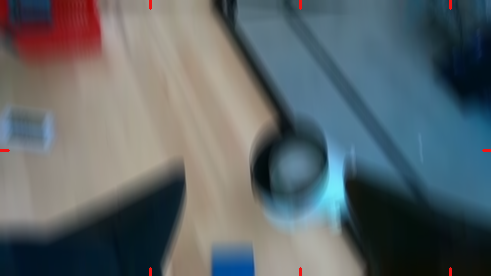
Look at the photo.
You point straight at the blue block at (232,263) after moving 3 centimeters left and 25 centimeters down.
